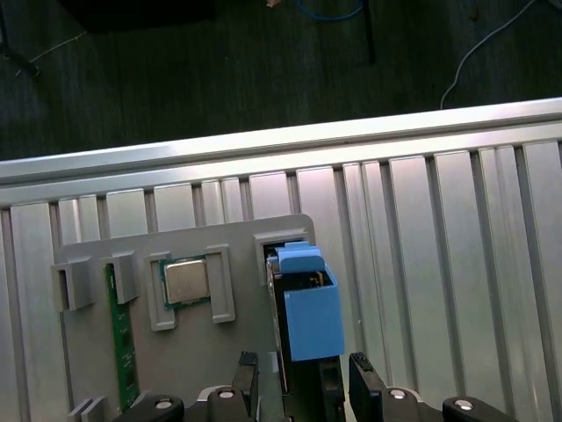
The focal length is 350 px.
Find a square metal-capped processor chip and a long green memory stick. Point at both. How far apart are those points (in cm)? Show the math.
Square metal-capped processor chip: pixel (184, 276), depth ≈ 26.8 cm
Long green memory stick: pixel (126, 362), depth ≈ 25.8 cm
Offset across the image ≈ 7.6 cm
Depth offset = 26.8 - 25.8 = 1.0 cm
Straight-line distance = √(offset across the image² + depth offset²) = √(7.6² + 1.0²) = 7.7 cm
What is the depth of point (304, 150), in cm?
29.3
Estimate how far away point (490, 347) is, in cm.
29.0
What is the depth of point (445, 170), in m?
0.295
